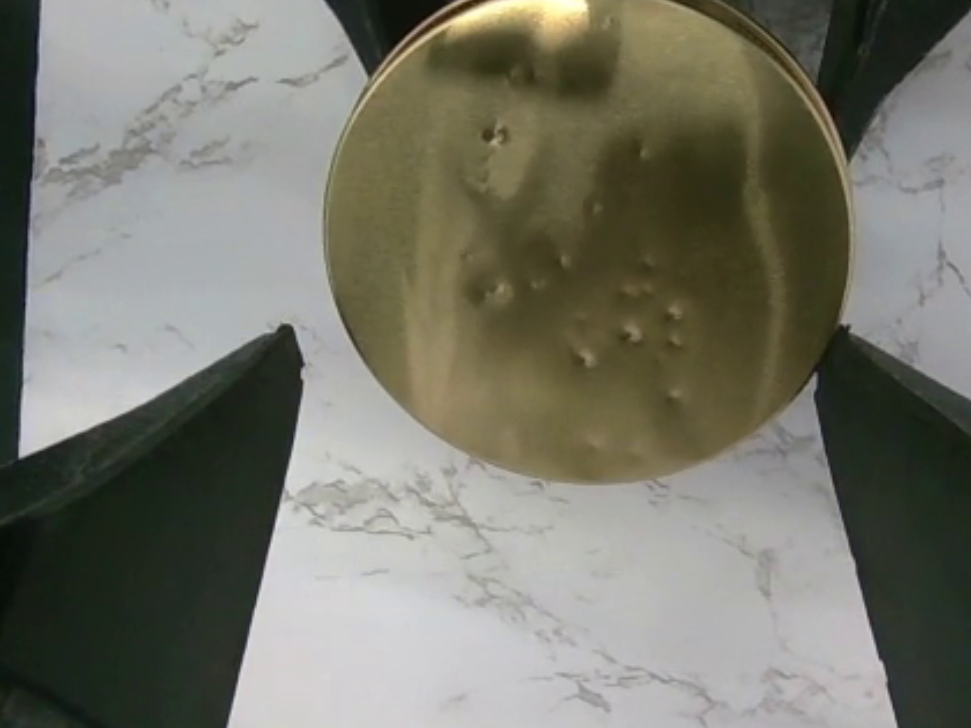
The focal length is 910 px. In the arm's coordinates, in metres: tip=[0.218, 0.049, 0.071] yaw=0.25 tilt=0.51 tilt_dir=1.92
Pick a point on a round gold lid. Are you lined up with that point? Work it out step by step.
Round gold lid: pixel (588, 209)
Spot straight below the gripper: (555, 366)
Error right in the image ≈ 0.006 m
Error up in the image ≈ 0.028 m
Image right, in the arm's axes = (cos(yaw), sin(yaw)) = (cos(0.25), sin(0.25)) = (0.969, 0.247)
Image up, in the arm's axes = (-sin(yaw), cos(yaw)) = (-0.247, 0.969)
Move = error right × image right + error up × image up = 0.006 × (0.969, 0.247) + 0.028 × (-0.247, 0.969) = (-0.001, 0.029) m
Target = tip + move = (0.218, 0.049) + (-0.001, 0.029) = (0.217, 0.078) m
Length of the move = √((-0.001)² + 0.029²) = 0.029 m
Lined up (within 0.02 m)? 0.029 ≥ 0.02, so no
